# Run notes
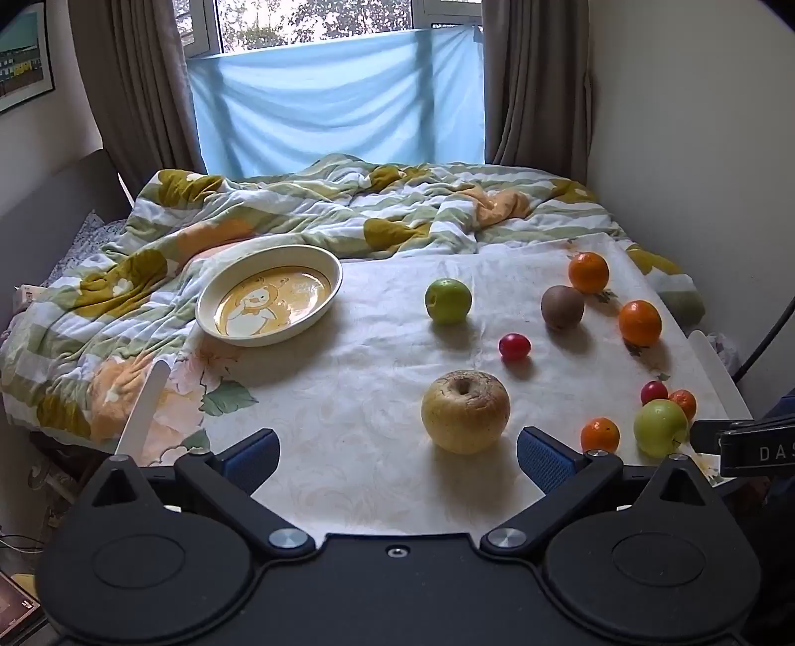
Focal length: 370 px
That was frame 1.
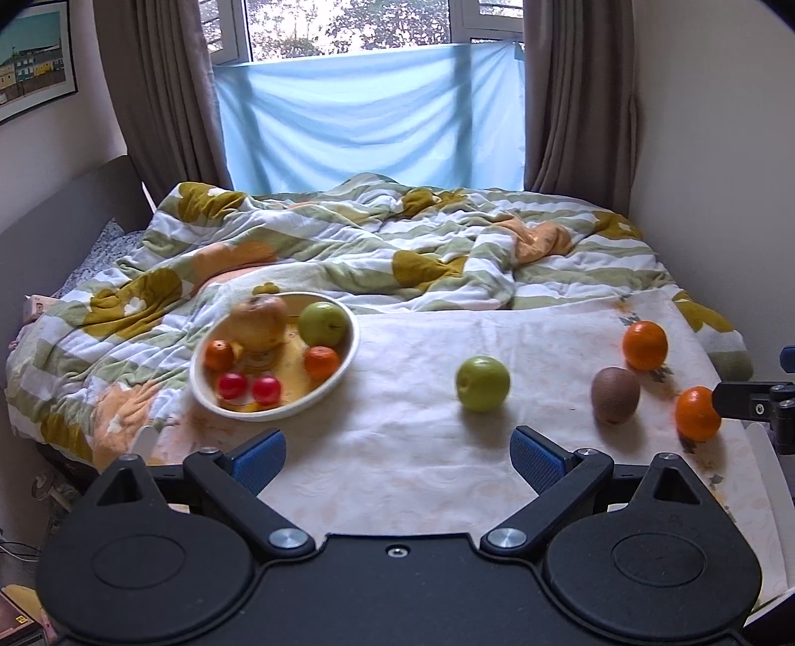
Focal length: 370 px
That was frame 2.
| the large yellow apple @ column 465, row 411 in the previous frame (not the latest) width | 7.0 cm. |
